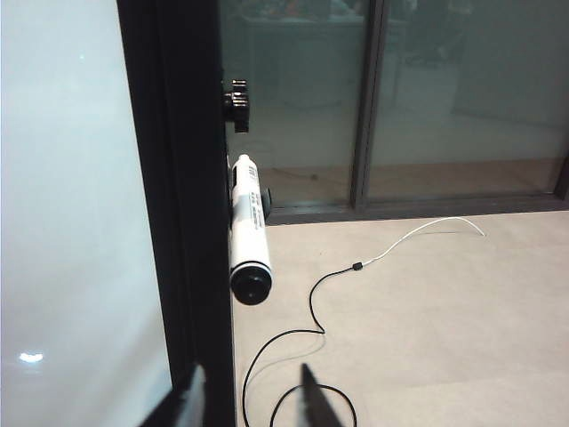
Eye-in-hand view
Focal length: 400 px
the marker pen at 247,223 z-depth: 17.5cm.
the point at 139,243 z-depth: 20.1cm.
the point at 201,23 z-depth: 14.4cm.
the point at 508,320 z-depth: 141.0cm.
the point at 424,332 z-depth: 134.5cm.
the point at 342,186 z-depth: 187.1cm.
